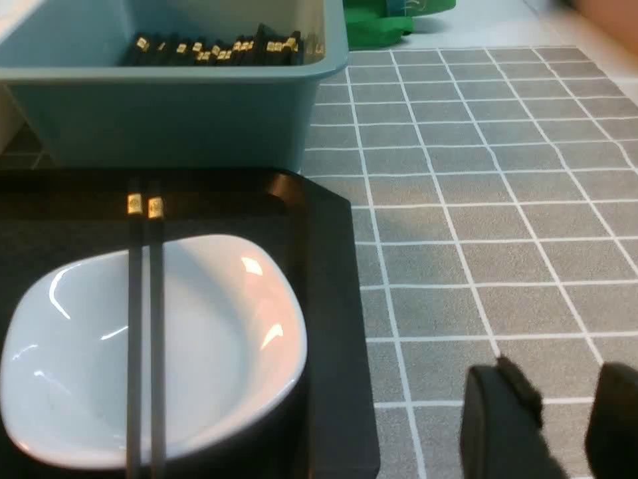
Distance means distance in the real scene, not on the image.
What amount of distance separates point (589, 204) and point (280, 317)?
0.860ft

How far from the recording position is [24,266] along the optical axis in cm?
35.2

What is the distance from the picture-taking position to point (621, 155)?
0.476m

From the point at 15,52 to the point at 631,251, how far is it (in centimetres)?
41.6

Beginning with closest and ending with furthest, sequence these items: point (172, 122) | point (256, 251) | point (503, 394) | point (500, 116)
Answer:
point (503, 394) < point (256, 251) < point (172, 122) < point (500, 116)

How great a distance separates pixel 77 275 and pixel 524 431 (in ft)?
0.862

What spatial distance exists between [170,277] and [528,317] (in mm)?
197

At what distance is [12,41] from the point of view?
39.8 cm

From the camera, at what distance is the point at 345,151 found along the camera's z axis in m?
0.478

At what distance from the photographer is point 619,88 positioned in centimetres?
57.3

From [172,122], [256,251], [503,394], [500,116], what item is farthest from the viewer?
[500,116]

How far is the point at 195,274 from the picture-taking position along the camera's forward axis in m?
0.308

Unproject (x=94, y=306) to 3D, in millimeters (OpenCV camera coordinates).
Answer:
(-110, 33, 299)

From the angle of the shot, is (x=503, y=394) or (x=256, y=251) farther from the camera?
(x=256, y=251)

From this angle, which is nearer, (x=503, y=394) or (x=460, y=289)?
(x=503, y=394)

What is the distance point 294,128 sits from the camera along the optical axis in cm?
39.3

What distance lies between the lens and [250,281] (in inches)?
11.65

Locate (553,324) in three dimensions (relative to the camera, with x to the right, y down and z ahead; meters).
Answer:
(0.130, 0.047, 0.332)

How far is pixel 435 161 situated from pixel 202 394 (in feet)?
0.910

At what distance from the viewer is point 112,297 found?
0.303m

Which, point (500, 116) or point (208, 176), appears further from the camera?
point (500, 116)

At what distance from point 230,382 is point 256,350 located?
0.73 inches

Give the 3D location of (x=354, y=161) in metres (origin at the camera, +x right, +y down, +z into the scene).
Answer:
(0.028, -0.060, 0.466)
